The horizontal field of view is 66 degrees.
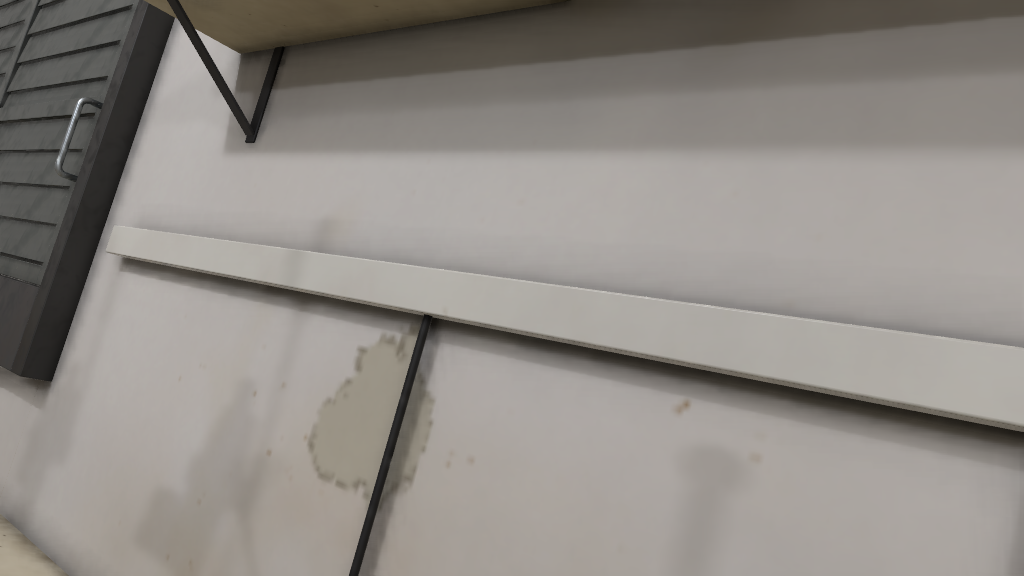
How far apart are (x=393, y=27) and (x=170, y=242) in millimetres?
401

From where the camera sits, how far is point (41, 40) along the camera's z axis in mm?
1541

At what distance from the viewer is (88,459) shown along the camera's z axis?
3.393ft

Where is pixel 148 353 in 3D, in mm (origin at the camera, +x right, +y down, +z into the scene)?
(-462, 83, 1011)

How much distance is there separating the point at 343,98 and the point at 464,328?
356 millimetres

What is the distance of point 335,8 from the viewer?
0.85 metres

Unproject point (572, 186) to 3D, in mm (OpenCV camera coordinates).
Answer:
(49, -83, 648)

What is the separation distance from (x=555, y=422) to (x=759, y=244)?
0.20m

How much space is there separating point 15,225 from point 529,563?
1.20 metres

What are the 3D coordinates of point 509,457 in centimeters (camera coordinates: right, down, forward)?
(-0.2, 13.1, 61.4)

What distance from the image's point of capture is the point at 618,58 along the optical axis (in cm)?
65.4

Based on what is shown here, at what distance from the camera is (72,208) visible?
3.861 feet

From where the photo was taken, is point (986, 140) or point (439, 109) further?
point (439, 109)

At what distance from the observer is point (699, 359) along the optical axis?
20.09 inches

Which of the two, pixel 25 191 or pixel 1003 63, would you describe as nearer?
pixel 1003 63

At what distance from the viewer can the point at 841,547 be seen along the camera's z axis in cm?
45.2

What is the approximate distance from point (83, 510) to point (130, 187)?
0.46 metres

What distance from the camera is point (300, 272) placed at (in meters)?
0.81

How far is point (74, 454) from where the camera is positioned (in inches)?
41.81

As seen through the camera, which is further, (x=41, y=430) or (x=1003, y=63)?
(x=41, y=430)

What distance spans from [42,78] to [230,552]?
1100 mm

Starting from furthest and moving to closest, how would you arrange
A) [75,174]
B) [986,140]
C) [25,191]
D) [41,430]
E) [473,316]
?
1. [25,191]
2. [75,174]
3. [41,430]
4. [473,316]
5. [986,140]

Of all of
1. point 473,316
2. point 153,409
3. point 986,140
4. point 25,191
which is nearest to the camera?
point 986,140
